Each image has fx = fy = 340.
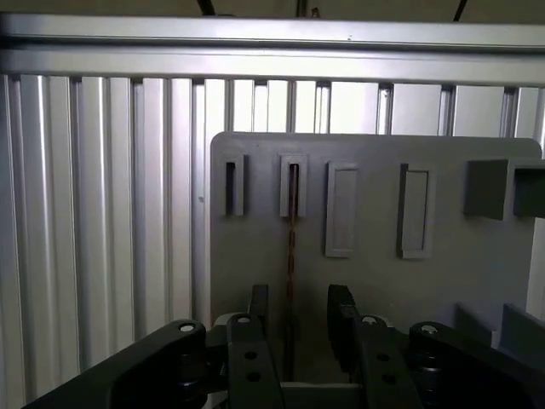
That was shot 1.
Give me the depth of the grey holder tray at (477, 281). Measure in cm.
~21.6 cm

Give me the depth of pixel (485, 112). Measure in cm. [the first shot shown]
~21.1 cm

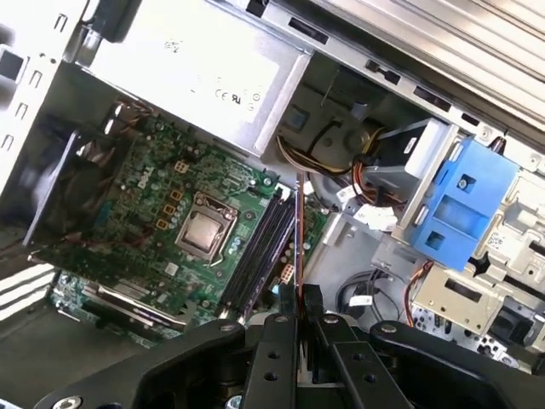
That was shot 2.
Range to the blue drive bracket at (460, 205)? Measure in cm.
~23.0 cm

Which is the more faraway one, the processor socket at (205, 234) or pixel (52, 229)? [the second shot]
the processor socket at (205, 234)

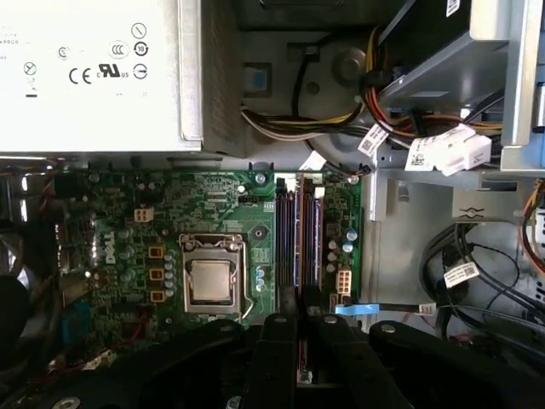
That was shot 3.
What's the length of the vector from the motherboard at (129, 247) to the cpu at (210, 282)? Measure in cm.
~7.2 cm

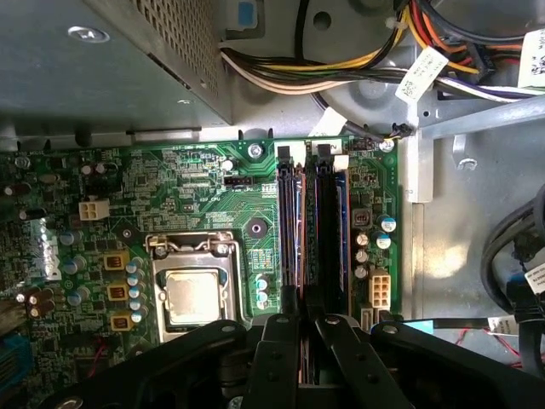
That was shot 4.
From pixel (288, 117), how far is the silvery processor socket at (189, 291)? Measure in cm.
~11.4 cm

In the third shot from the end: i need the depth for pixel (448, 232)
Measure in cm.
~22.7 cm

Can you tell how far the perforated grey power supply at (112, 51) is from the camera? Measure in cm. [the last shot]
~6.6 cm

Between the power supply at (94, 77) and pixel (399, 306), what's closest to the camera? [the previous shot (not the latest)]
the power supply at (94, 77)

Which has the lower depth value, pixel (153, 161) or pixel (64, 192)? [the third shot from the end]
pixel (64, 192)

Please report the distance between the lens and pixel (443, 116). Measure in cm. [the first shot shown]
~21.4 cm

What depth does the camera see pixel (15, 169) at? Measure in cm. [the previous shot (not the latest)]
~21.4 cm

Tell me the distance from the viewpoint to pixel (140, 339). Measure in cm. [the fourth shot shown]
~20.1 cm

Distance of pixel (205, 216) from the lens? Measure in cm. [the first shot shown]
~22.3 cm

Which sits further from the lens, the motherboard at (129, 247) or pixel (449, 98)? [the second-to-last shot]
the motherboard at (129, 247)

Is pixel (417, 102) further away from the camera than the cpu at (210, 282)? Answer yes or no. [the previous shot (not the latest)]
no

